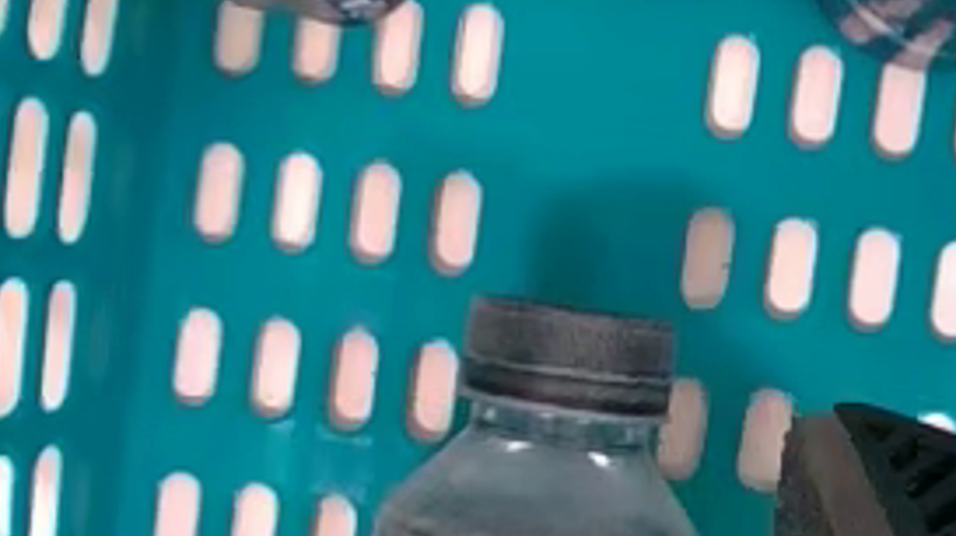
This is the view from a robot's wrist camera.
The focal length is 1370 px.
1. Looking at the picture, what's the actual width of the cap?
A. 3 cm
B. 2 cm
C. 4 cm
B. 2 cm
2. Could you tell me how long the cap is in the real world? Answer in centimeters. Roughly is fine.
4 cm
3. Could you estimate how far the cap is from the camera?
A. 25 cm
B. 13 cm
A. 25 cm
